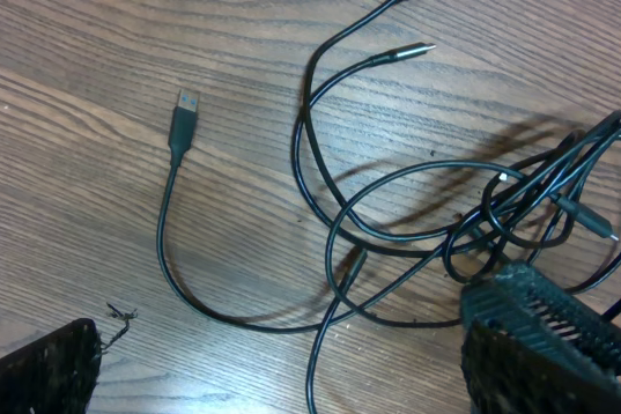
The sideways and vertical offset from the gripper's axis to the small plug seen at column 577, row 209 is 0.177m right and 0.028m down.
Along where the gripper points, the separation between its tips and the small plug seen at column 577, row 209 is 0.132m.
